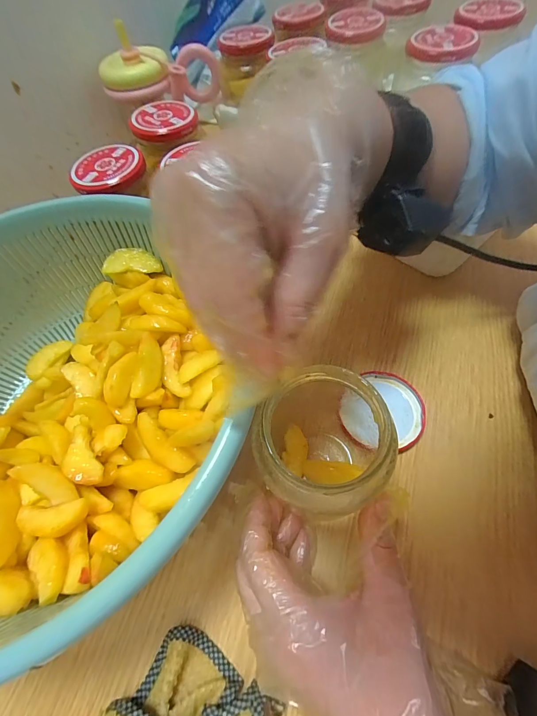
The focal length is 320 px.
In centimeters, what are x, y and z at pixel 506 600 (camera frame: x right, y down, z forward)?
(16.0, 16.3, 21.4)

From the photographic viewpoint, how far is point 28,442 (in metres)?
0.28

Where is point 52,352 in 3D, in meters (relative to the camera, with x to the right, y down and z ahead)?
(-0.216, -0.006, 0.319)

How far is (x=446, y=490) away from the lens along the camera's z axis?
0.25 meters

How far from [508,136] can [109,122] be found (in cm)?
51.1

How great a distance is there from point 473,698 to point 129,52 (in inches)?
27.66

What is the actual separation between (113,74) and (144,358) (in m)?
0.42

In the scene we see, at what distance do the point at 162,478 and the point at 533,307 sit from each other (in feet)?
1.05

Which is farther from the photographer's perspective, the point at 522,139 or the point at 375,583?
the point at 522,139

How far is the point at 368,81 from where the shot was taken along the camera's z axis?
42.0 cm

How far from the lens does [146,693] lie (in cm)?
20.5

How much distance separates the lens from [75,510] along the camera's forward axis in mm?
206

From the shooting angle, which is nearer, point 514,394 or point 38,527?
point 38,527

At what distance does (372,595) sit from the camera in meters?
0.17

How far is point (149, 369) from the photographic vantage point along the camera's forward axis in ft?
0.82

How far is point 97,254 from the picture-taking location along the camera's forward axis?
30.9 cm

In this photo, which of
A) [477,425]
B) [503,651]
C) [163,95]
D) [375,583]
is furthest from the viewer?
[163,95]

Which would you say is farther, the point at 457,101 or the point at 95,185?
the point at 95,185

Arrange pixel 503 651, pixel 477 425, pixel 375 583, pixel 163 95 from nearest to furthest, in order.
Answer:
1. pixel 375 583
2. pixel 503 651
3. pixel 477 425
4. pixel 163 95

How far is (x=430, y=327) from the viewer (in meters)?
0.32

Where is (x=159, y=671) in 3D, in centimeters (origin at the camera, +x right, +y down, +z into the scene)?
(-7.1, 20.3, 20.6)

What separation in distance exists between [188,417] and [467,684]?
218 mm
